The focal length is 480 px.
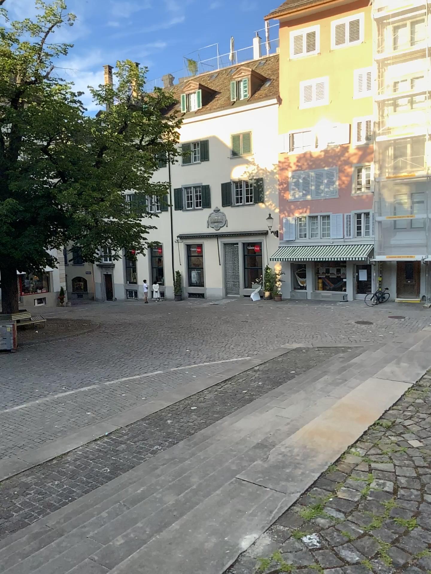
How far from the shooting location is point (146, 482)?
11.0 feet

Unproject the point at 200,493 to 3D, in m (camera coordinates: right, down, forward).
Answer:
(-0.08, 1.11, 2.50)

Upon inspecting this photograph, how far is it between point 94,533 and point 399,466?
1643 millimetres

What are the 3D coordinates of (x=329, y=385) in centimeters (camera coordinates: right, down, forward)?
(106, 96, 438)

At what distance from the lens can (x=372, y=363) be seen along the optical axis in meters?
4.55

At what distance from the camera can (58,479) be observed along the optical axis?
477 cm

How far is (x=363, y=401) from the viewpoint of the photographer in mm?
3404

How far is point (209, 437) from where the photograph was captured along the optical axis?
419 cm

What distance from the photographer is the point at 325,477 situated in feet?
7.97

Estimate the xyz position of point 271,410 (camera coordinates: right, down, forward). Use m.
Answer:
(0.52, 1.18, 4.34)

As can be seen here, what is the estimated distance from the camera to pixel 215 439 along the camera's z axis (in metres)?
3.90

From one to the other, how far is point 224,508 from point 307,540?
0.41 metres

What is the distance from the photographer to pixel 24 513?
389cm

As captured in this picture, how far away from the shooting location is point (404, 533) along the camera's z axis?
6.52 feet
